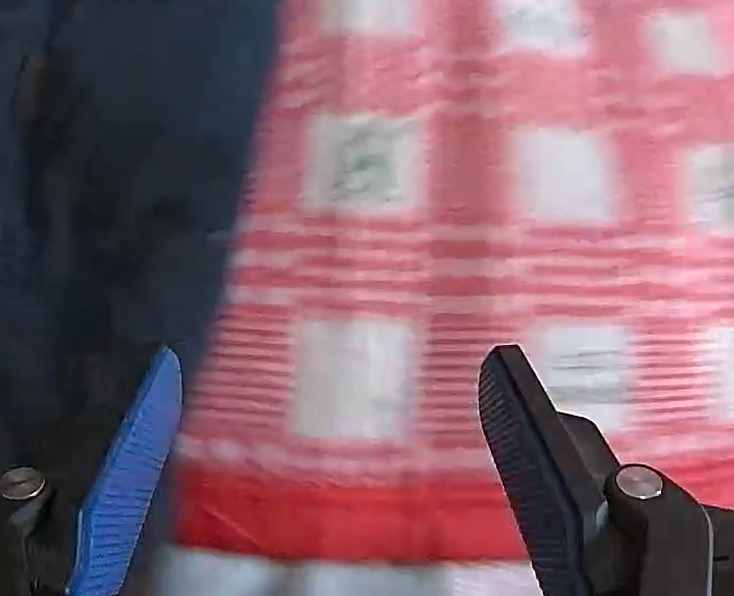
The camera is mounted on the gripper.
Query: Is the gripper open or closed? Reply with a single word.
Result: Open
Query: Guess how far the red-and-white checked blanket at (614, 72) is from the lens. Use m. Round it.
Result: 0.26 metres
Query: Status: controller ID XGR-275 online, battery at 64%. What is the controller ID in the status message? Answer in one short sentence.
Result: The controller ID is XGR-275.
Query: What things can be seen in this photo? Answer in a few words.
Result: Patterned cloth, dark surface, two gripper fingers
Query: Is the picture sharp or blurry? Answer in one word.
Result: Blurry
